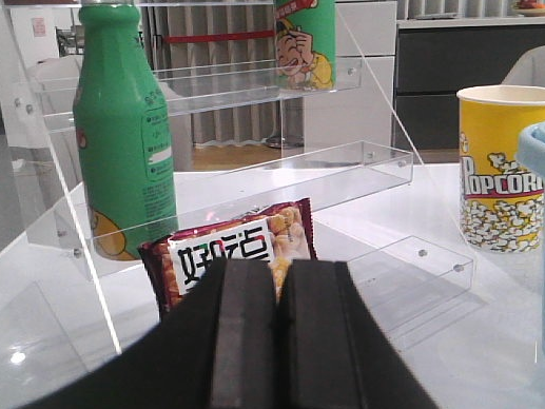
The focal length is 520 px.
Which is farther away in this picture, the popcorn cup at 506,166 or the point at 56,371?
The popcorn cup at 506,166
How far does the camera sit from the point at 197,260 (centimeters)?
36.0 centimeters
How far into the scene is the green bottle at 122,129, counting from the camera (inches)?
14.0 inches
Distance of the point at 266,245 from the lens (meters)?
0.392 meters
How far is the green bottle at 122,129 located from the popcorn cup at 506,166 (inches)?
15.9 inches
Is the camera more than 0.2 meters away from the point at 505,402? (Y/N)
Y
